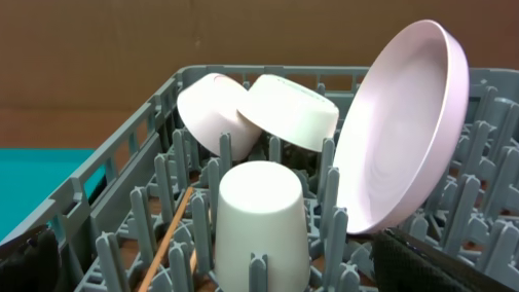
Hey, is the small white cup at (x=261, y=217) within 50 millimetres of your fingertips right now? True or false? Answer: false
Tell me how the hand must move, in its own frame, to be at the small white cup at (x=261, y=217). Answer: 27 millimetres right, 65 millimetres down, 88 millimetres forward
